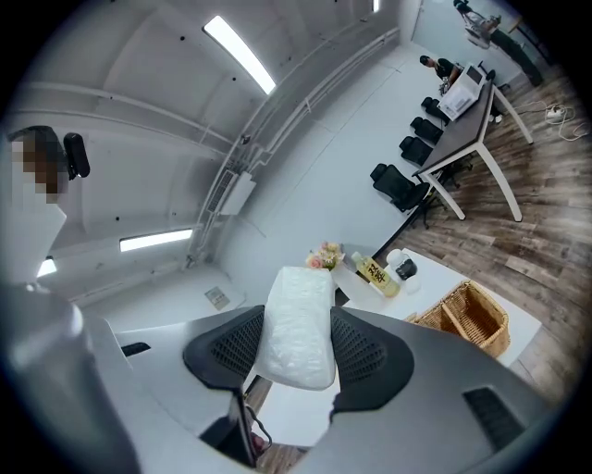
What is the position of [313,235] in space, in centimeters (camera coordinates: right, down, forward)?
(32.3, -6.7, 263.4)

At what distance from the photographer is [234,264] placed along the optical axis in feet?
10.918

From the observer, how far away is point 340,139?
221.0 centimetres

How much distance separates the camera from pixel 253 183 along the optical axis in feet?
8.492

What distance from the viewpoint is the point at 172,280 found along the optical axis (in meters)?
2.369

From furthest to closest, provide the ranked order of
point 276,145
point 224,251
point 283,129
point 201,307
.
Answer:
point 224,251 → point 201,307 → point 276,145 → point 283,129

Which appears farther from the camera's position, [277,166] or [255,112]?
[277,166]

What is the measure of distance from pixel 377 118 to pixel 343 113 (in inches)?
26.16

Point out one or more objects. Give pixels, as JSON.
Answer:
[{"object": "tissue pack", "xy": [298, 319]}, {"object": "box", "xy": [466, 319]}]

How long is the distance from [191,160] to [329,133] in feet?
8.142

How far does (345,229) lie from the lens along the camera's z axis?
7.992 feet

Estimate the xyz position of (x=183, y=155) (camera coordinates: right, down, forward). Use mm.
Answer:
(-1693, -1267, 1573)

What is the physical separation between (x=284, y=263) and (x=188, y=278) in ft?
7.431

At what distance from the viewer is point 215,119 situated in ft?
5.419

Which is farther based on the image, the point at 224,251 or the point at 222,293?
the point at 224,251

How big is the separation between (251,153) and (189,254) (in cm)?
240.7

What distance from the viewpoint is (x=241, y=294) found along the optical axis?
333.7 centimetres

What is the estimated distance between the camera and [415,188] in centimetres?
165.7
